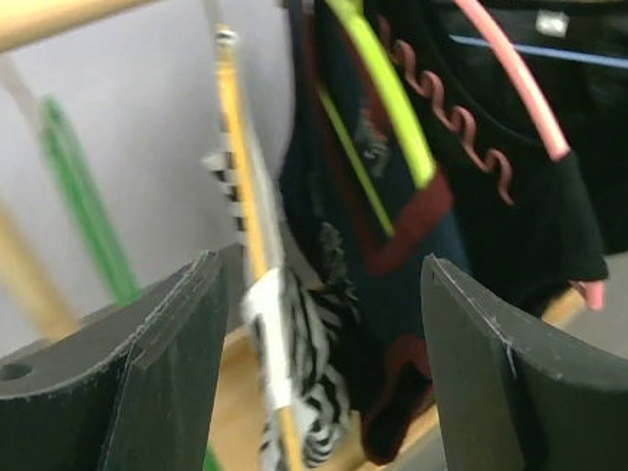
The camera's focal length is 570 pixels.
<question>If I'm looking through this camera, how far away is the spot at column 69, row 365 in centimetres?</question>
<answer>7.8</answer>
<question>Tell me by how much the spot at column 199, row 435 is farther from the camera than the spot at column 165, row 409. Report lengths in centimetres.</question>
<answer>2.4</answer>
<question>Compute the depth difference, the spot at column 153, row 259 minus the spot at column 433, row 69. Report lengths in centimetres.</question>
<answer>36.6</answer>
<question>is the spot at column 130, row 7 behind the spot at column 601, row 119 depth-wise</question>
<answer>no</answer>
